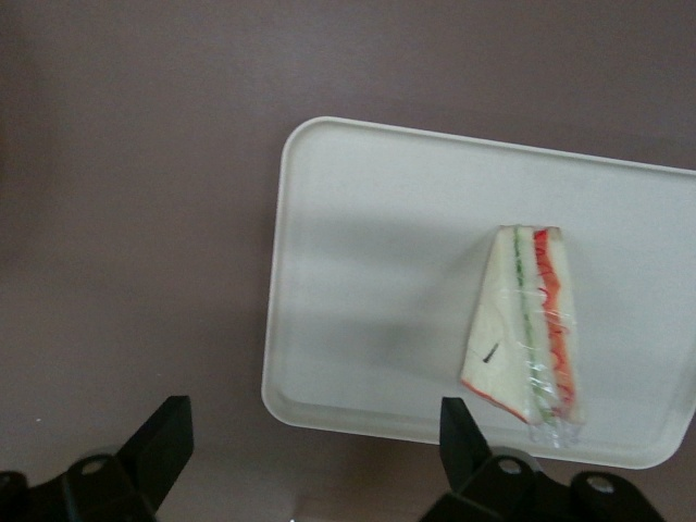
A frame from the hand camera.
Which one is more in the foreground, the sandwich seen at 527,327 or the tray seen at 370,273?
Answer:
the sandwich
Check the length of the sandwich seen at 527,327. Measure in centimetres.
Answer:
14.3 centimetres
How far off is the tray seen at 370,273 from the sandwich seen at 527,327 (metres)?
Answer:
0.127 metres
